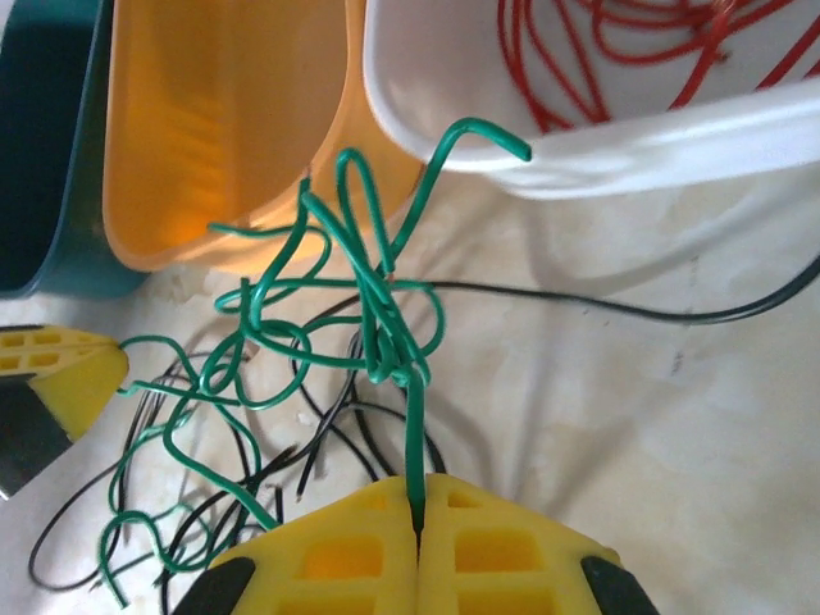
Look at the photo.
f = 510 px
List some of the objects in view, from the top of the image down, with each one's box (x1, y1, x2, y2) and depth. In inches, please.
- white plastic bin: [364, 0, 820, 199], 7.1 in
- dark teal plastic bin: [0, 0, 146, 299], 15.5 in
- orange plastic bin: [104, 0, 420, 273], 12.1 in
- red wire: [670, 0, 734, 109], 6.4 in
- red wire: [524, 0, 609, 123], 7.1 in
- red wire: [497, 0, 573, 133], 7.6 in
- red wire: [592, 0, 794, 65], 6.2 in
- red wire: [577, 0, 712, 31], 7.0 in
- red wire: [757, 17, 820, 90], 5.8 in
- black wire: [290, 313, 378, 500], 9.1 in
- black wire: [348, 329, 397, 477], 9.1 in
- black wire: [27, 352, 250, 593], 12.3 in
- black wire: [345, 401, 447, 474], 7.8 in
- black wire: [159, 446, 296, 615], 9.6 in

